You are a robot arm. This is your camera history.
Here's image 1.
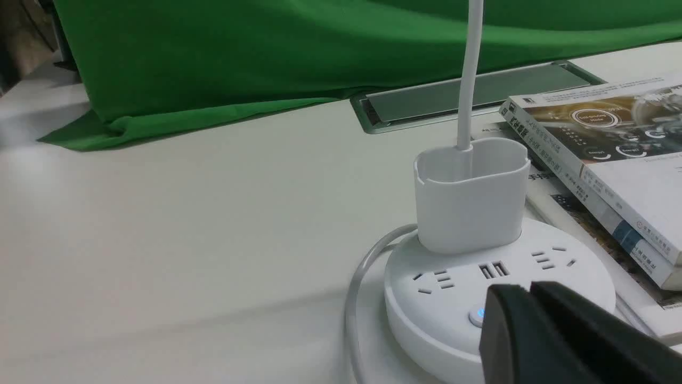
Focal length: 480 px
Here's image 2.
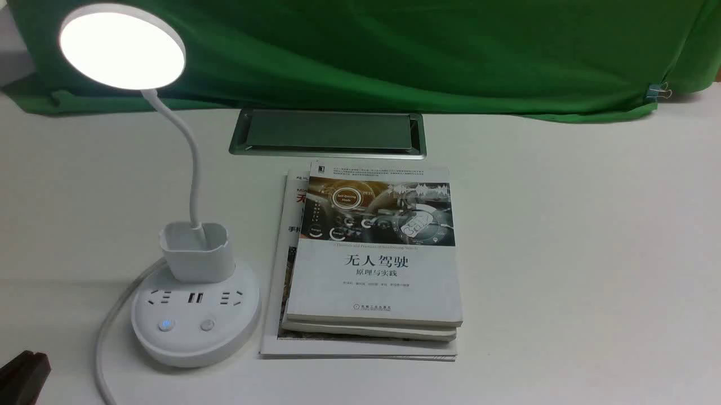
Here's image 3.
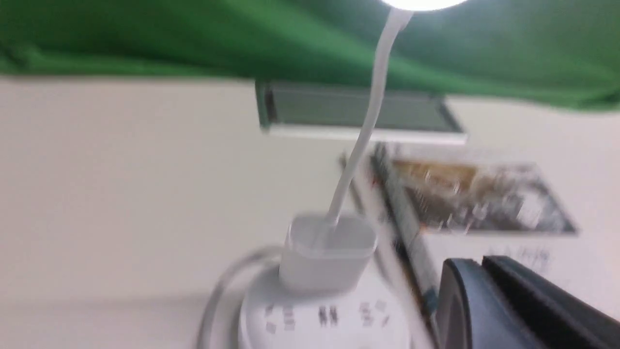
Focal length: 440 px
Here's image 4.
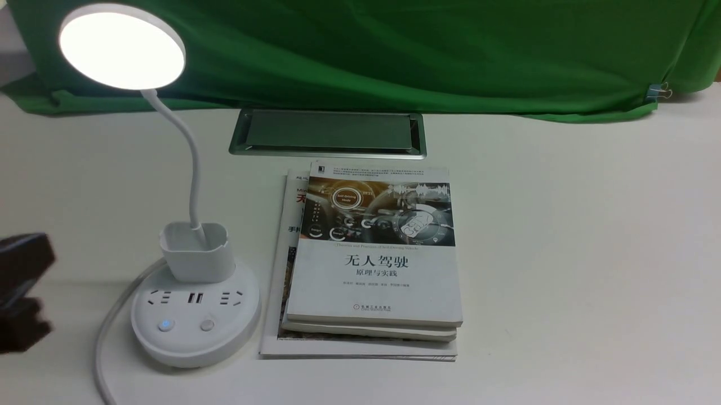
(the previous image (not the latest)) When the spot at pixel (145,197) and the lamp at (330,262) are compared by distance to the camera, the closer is the lamp at (330,262).
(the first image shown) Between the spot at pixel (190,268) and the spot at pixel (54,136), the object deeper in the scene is the spot at pixel (54,136).
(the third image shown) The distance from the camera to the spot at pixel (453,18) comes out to 56.7 cm.
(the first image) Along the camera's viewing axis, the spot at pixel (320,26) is 56.8 cm out.
